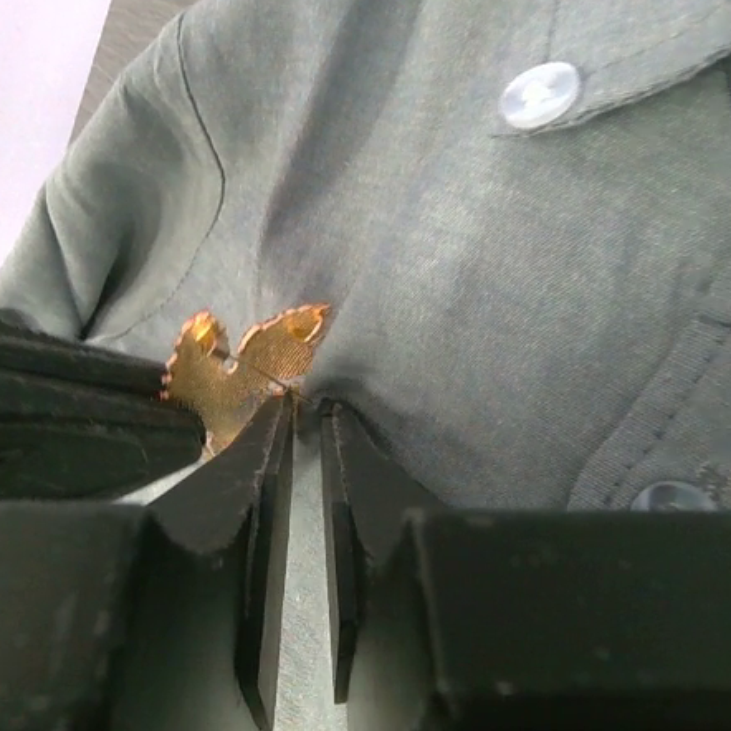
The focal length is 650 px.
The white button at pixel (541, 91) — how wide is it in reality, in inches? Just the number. 0.5
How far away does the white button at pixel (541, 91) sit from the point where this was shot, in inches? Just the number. 3.7
